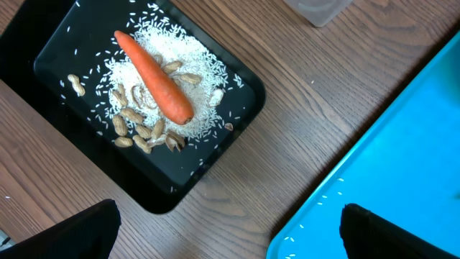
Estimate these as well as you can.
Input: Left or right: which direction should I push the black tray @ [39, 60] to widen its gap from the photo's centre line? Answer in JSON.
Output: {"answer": "left"}
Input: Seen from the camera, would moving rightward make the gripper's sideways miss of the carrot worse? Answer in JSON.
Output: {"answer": "yes"}
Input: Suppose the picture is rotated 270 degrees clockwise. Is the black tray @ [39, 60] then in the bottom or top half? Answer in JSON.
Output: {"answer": "bottom"}
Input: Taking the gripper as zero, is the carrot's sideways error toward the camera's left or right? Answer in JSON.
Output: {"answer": "left"}
